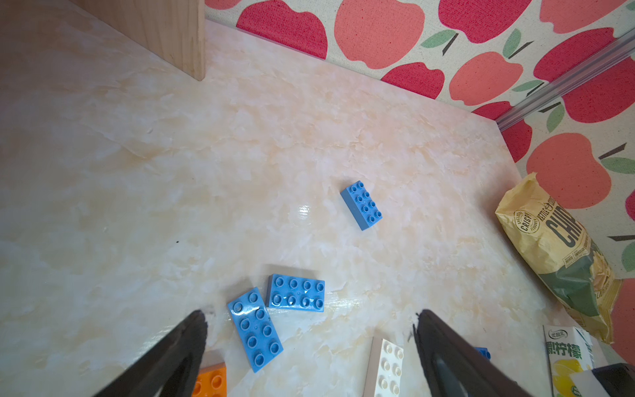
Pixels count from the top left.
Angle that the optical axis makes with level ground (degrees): 57 degrees
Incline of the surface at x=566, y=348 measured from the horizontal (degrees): 89 degrees
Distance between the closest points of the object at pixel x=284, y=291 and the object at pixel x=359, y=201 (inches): 4 inches
